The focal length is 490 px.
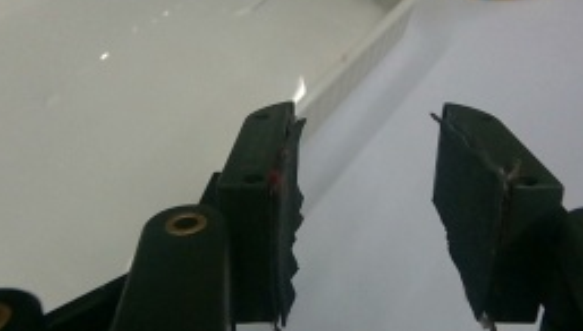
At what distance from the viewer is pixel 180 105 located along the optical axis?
0.224m

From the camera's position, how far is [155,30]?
0.245 m

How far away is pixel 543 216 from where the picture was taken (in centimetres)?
7.2

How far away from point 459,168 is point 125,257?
141mm

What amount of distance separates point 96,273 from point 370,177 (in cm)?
11.3

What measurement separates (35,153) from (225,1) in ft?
0.389

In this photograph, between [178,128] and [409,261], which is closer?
[409,261]

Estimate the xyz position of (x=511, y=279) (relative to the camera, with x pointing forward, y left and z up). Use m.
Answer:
(0.077, -0.035, -0.018)

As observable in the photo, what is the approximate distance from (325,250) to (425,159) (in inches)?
2.45

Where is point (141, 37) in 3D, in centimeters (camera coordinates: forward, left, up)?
(24.2, 7.3, 6.3)

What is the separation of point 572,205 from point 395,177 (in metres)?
0.079

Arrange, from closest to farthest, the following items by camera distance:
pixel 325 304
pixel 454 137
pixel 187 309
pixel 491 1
pixel 187 309
pixel 454 137
pixel 325 304
pixel 491 1

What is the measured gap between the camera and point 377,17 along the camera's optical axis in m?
0.256

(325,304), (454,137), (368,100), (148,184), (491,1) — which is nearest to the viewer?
(454,137)

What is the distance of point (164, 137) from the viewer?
0.707ft

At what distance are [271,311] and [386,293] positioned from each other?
0.383 feet

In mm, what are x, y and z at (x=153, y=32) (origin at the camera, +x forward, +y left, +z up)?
(244, 68, 66)

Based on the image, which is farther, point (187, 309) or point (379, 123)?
point (379, 123)

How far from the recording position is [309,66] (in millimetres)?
239

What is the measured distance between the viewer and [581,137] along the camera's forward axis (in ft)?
0.744

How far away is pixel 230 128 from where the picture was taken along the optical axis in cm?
22.0

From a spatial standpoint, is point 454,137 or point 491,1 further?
point 491,1

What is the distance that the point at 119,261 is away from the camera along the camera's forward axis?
0.189 meters
